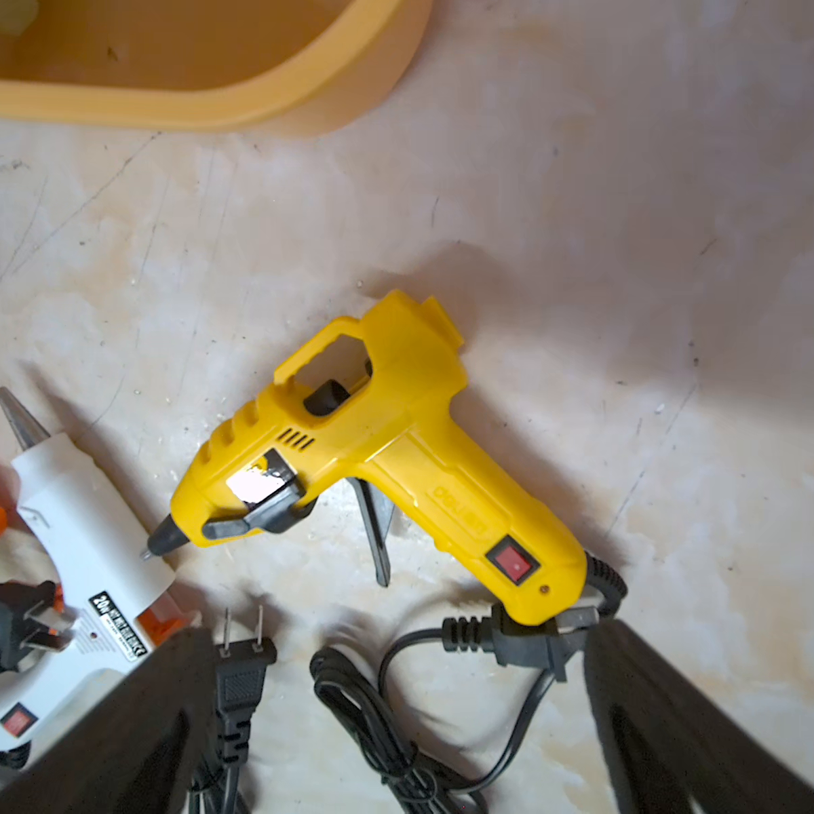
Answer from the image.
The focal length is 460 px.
the white glue gun @ (89,521) less than 7 cm from the end effector fingertips no
